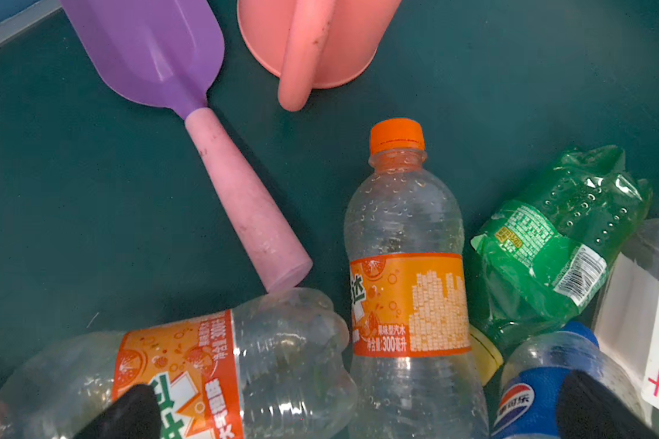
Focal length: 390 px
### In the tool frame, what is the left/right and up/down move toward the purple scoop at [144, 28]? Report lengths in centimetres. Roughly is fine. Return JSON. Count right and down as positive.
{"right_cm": -12, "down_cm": -6}

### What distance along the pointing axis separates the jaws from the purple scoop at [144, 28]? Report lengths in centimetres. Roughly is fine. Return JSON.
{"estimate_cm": 18}

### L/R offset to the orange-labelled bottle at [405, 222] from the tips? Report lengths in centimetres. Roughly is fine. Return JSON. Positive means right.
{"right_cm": 3}

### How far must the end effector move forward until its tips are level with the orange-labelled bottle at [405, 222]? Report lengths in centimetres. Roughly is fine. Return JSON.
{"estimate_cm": 10}

